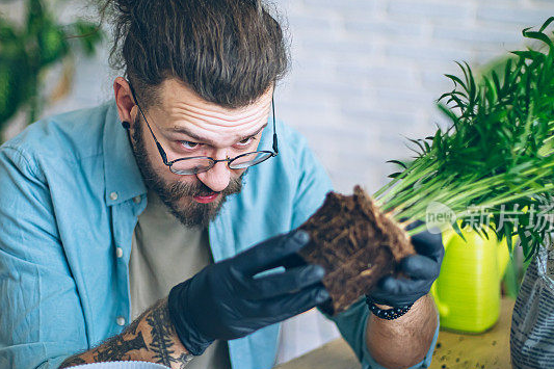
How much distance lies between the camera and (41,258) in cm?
121

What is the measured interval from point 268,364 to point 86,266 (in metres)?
0.47

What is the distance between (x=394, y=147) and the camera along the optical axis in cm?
239

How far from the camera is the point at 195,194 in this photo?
4.07 ft

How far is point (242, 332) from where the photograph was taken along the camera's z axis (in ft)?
3.27

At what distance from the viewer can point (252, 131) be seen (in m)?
1.17

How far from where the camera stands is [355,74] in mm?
2430

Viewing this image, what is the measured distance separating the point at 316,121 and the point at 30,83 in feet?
3.53

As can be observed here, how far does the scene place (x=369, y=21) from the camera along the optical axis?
7.76ft

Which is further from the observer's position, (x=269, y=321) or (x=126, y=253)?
(x=126, y=253)

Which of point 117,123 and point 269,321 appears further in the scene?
point 117,123

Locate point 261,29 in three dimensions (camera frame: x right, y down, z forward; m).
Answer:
(-0.03, -0.26, 1.20)

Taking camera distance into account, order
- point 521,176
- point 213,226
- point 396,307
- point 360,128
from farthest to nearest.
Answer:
point 360,128, point 213,226, point 396,307, point 521,176

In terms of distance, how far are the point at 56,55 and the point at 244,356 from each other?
161 centimetres

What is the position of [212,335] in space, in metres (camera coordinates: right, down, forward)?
(-0.09, 0.21, 1.00)

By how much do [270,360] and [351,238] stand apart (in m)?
0.69

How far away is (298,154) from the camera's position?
1530 millimetres

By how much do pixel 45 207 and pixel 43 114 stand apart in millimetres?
1970

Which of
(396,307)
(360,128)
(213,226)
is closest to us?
(396,307)

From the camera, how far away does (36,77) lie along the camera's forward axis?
2.66m

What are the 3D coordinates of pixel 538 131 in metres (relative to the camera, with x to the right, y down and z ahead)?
(0.35, -0.07, 0.97)

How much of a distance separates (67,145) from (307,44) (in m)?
1.32

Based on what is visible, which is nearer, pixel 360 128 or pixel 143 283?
pixel 143 283
